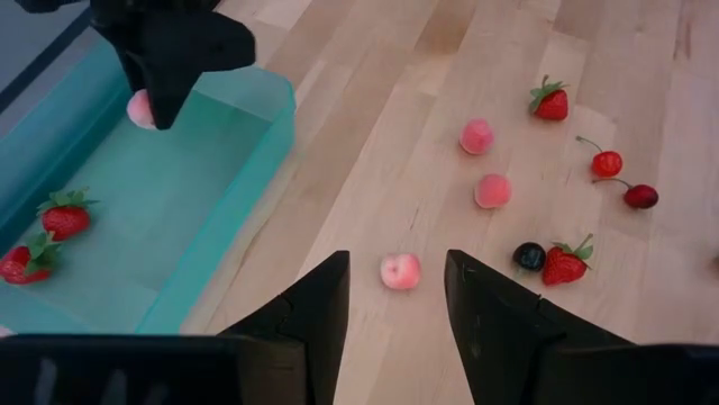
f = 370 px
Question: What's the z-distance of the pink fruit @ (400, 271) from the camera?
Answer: ~29.4 cm

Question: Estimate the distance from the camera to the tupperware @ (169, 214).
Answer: ~33.1 cm

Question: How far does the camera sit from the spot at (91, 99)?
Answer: ~33.3 cm

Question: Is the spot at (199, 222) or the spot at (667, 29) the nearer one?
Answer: The spot at (199, 222)

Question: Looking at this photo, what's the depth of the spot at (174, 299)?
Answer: ~26.7 cm

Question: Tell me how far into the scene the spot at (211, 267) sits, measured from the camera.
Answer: ~30.5 cm

